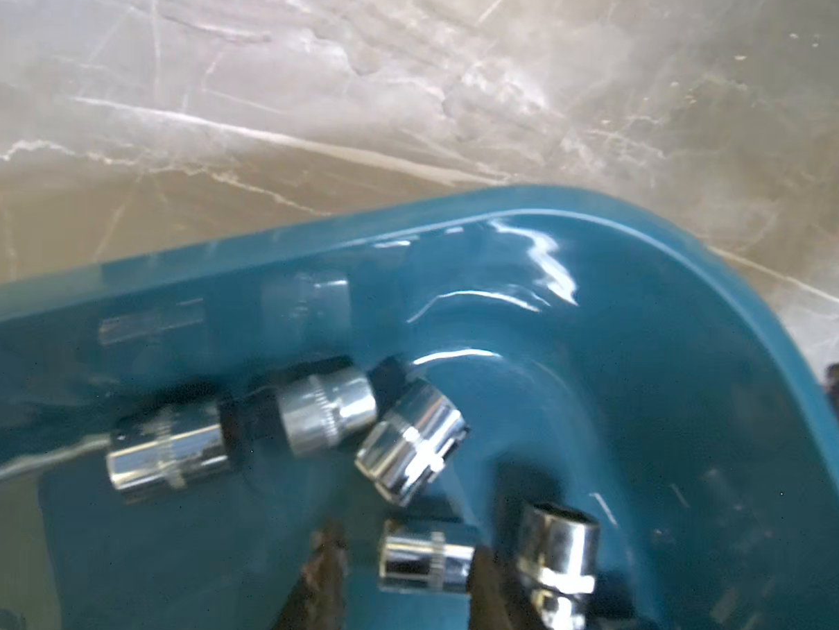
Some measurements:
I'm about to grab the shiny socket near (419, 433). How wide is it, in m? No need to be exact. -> Edge to edge, the shiny socket near (419, 433) spans 0.03 metres.
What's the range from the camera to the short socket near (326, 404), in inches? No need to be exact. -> The z-distance from the camera to the short socket near (326, 404) is 4 inches.
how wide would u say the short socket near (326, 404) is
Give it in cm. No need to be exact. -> In reality, the short socket near (326, 404) is 2 centimetres wide.
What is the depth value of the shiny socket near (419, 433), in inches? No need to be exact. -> The distance from the camera to the shiny socket near (419, 433) is 5 inches.
